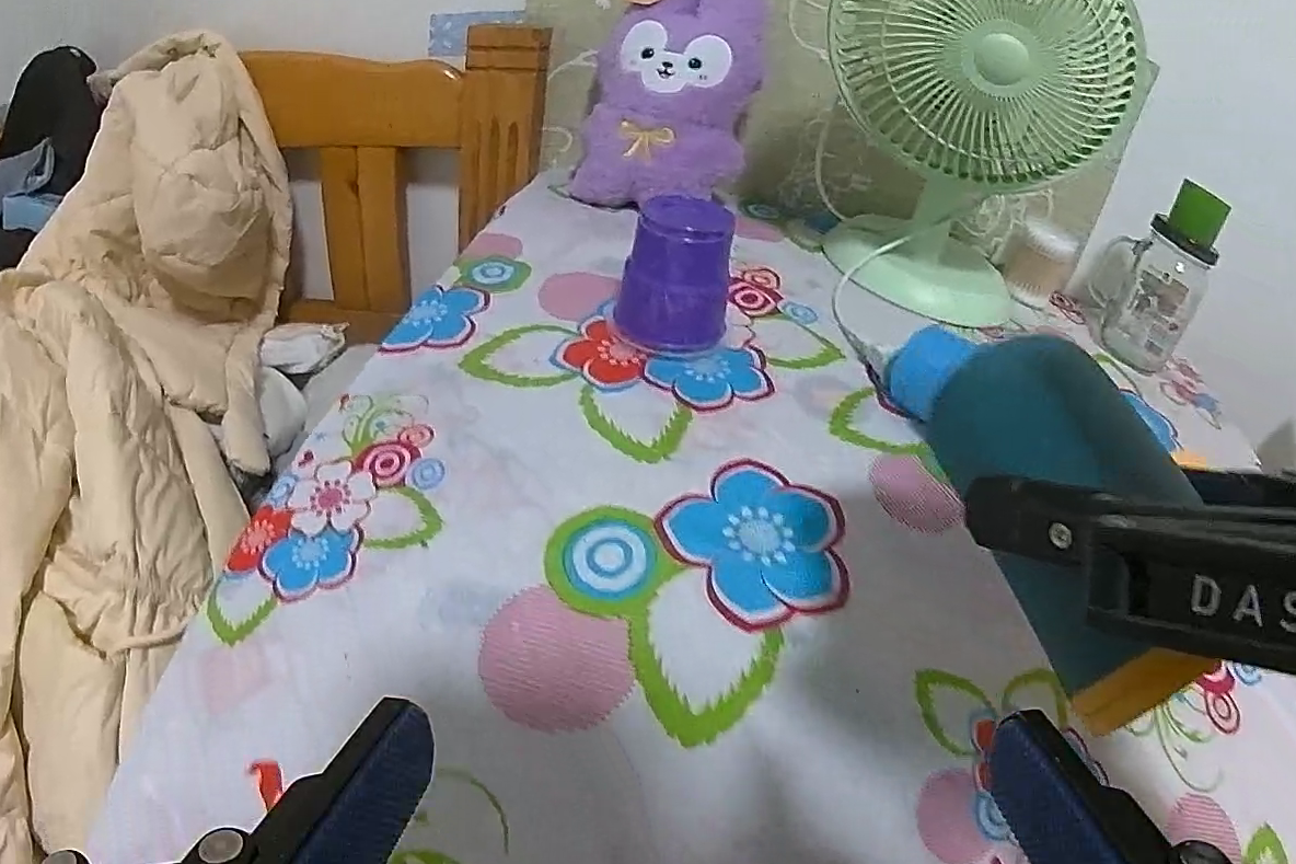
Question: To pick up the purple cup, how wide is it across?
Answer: approximately 58 millimeters

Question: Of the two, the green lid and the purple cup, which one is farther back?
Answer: the green lid

